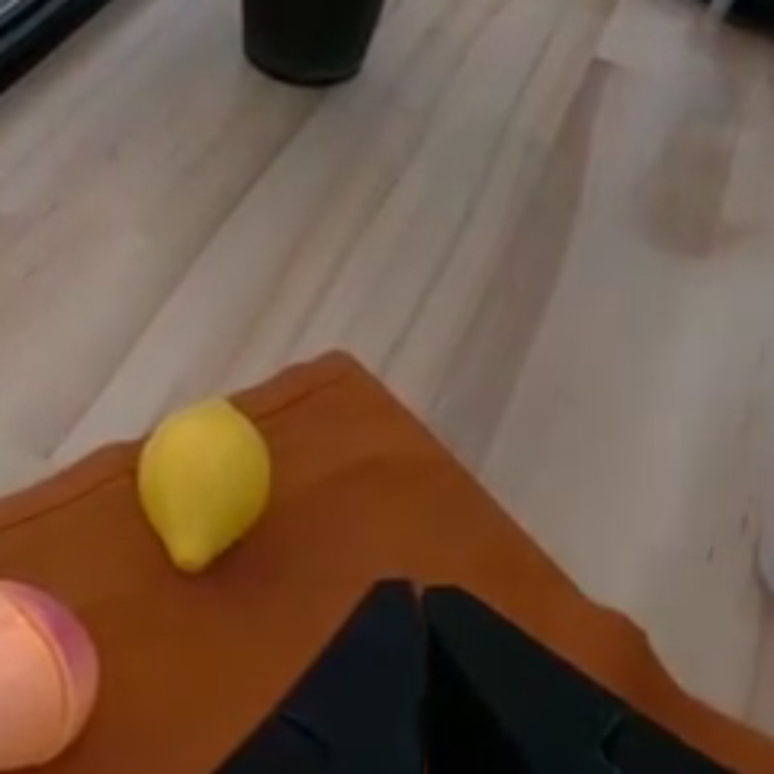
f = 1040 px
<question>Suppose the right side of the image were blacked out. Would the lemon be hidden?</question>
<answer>no</answer>
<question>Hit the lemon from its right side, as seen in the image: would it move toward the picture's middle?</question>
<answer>no</answer>
